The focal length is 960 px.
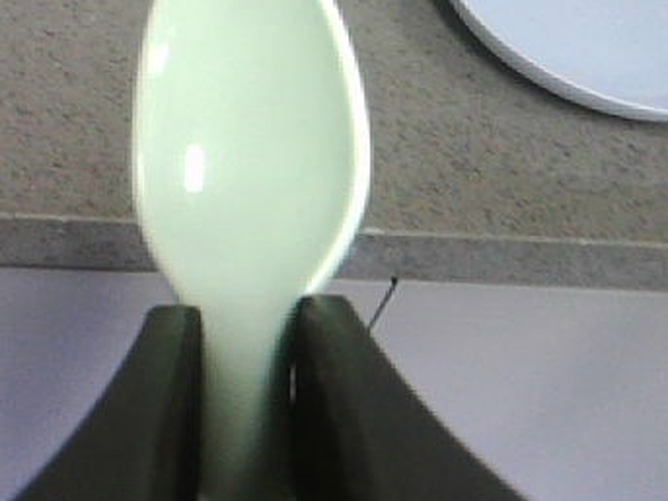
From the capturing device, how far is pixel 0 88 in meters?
0.461

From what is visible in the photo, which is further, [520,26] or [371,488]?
[520,26]

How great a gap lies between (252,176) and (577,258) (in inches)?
16.24

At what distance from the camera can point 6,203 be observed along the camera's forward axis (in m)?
0.428

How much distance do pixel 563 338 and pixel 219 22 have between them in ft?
1.661

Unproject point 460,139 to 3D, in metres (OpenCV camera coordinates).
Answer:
(0.067, -0.059, 0.518)

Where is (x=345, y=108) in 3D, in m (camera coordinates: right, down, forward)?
(0.002, -0.018, 0.124)

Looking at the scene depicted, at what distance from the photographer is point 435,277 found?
516 millimetres

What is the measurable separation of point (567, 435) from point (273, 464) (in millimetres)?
653

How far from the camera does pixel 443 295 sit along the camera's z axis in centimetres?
54.7

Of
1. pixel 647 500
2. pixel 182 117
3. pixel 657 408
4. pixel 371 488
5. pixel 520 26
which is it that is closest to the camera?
pixel 371 488

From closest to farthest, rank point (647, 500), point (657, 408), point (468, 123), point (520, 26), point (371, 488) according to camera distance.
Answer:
point (371, 488), point (468, 123), point (520, 26), point (657, 408), point (647, 500)

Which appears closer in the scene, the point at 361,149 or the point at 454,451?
the point at 454,451

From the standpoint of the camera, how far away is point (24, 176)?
0.438 m

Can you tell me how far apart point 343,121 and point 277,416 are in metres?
0.038

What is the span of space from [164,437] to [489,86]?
482 mm

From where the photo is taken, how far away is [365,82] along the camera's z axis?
0.523 m

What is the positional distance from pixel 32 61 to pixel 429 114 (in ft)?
0.698

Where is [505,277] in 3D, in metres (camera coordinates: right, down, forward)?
(0.089, 0.013, 0.524)

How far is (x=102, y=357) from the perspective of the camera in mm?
562

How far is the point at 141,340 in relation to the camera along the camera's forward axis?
0.104 meters

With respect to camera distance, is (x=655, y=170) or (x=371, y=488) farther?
(x=655, y=170)

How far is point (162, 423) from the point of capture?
8.9cm
